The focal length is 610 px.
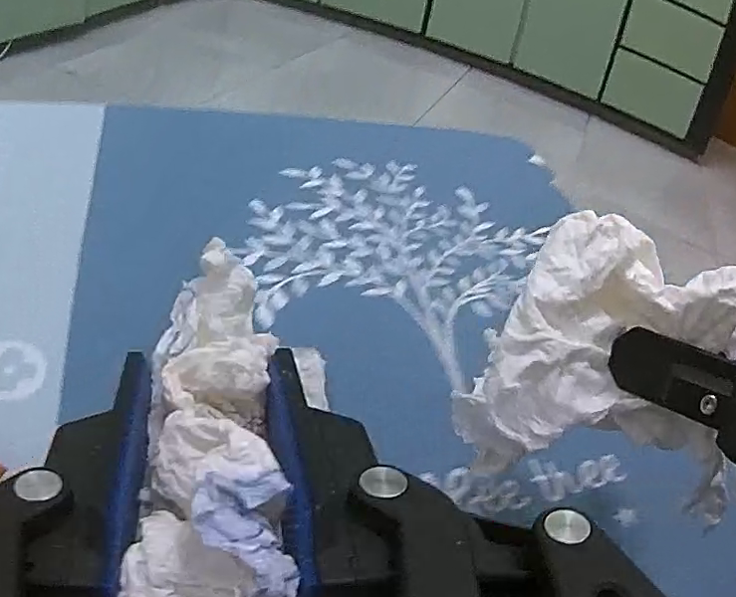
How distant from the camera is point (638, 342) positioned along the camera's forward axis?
160 millimetres

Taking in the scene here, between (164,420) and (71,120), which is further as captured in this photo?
(71,120)

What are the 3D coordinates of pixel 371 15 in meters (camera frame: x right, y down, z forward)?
(0.055, -1.089, 2.208)

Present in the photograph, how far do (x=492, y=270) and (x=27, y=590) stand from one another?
0.315 m

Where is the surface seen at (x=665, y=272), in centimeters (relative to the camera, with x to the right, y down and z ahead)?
(75.0, -3.8, 139.5)

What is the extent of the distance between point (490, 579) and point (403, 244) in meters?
0.279

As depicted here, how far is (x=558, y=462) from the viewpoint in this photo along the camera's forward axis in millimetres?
257

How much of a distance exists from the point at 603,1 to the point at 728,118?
0.934 metres

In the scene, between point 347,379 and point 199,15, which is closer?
point 347,379

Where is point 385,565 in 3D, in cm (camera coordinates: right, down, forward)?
(0.4, 3.5, 7.6)

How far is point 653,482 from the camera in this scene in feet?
0.837

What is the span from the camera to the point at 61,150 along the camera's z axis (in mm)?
334

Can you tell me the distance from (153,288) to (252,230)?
0.071m

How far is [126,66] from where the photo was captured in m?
1.592

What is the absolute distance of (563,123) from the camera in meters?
1.938

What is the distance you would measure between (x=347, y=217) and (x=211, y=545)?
0.290m

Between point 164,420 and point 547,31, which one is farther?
point 547,31

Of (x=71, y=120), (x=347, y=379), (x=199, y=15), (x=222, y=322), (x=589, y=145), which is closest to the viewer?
(x=222, y=322)

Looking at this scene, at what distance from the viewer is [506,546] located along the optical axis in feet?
0.268

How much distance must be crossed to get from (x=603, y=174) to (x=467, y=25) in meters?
0.807

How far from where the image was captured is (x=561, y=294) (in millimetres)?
171

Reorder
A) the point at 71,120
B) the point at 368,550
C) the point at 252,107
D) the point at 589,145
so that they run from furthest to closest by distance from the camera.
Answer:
the point at 589,145 → the point at 252,107 → the point at 71,120 → the point at 368,550

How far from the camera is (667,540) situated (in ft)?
0.766
